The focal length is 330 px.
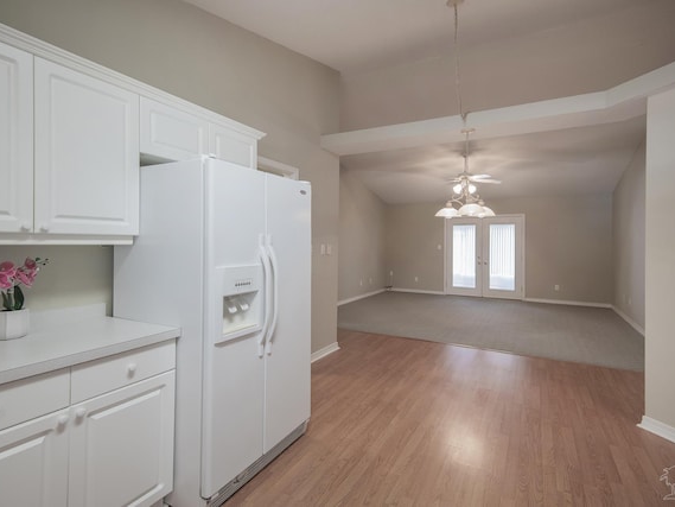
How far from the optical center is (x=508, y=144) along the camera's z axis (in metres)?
5.17

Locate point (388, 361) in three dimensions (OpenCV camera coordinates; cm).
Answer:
(59, 125, 378)

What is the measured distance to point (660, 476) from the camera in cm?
184

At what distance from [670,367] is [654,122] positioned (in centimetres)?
173

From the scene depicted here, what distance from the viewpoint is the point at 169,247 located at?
1714 millimetres

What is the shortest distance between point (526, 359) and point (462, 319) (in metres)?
1.95

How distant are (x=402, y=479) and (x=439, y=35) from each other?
3.59 meters

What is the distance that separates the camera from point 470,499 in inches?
67.6

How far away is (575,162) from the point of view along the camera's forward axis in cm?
555

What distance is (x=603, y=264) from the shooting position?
6733mm

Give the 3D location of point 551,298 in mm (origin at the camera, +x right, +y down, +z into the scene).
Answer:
(4862, 1025, 7318)

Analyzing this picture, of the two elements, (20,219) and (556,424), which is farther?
(556,424)

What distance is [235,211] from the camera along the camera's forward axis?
172 cm

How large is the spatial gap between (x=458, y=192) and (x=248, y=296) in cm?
356

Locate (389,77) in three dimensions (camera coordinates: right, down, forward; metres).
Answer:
(0.64, -2.13, 3.97)

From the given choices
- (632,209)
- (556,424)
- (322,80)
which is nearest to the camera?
(556,424)

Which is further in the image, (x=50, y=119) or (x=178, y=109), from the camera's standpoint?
(x=178, y=109)

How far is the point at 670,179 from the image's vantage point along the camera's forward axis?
2.19 metres

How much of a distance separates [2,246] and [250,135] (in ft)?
4.98

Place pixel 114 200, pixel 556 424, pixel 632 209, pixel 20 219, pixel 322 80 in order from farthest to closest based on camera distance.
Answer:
pixel 632 209 → pixel 322 80 → pixel 556 424 → pixel 114 200 → pixel 20 219

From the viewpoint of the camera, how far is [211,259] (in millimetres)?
1604

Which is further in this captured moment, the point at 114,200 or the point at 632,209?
the point at 632,209

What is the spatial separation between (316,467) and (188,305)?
1248 mm
